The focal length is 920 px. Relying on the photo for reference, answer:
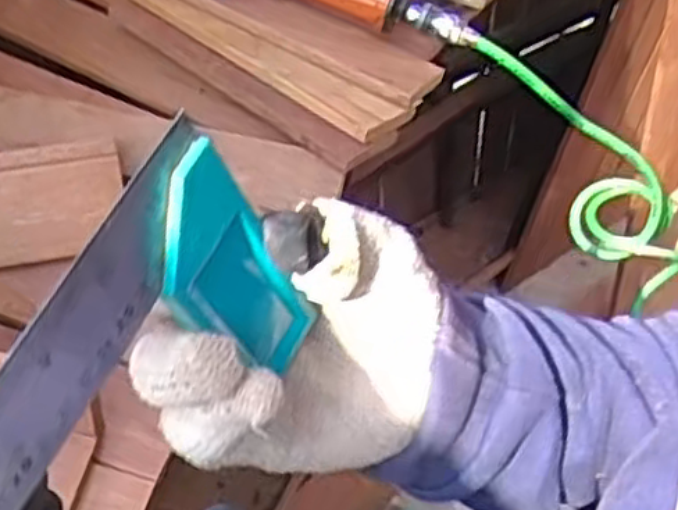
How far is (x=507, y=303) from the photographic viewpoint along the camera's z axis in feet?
1.306

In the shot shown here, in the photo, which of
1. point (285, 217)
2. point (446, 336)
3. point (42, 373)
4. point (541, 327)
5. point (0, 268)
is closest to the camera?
point (42, 373)

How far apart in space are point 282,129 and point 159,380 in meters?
0.443

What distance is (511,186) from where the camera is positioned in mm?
1790

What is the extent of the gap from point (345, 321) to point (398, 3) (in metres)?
0.460

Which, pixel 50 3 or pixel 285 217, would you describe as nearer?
pixel 285 217

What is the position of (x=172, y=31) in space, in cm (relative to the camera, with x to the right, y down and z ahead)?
(-13.7, -18.5, 75.3)

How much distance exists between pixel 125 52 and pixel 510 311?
0.484 metres

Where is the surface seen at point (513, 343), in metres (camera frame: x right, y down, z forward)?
(0.070, 0.036, 0.381)

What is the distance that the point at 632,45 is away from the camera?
1.364 meters

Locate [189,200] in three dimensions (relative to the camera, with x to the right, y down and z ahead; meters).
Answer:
(-0.043, -0.016, 0.265)

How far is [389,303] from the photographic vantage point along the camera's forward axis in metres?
0.342

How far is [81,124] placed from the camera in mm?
695

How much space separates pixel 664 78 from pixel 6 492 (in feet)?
4.276

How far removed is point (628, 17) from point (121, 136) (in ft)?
2.859

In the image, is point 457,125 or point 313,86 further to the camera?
point 457,125

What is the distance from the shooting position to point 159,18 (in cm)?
76.2

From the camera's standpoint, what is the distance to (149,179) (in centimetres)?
25.3

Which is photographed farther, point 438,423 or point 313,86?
point 313,86

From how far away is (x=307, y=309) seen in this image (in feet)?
1.081

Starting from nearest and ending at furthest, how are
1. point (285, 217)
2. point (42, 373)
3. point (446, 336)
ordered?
point (42, 373) < point (285, 217) < point (446, 336)

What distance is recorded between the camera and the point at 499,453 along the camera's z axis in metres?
0.369

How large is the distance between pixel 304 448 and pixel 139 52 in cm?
50.7
